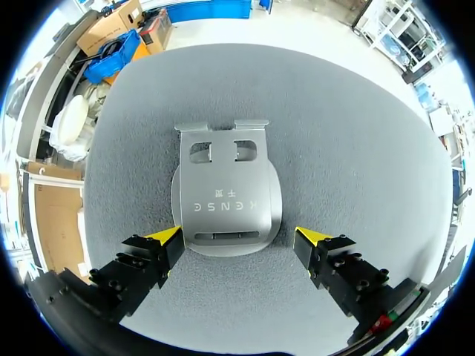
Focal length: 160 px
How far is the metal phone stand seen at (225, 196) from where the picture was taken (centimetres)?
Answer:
I'd estimate 9.7 centimetres.
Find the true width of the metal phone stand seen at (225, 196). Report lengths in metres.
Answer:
About 0.083 metres, judging by the image.
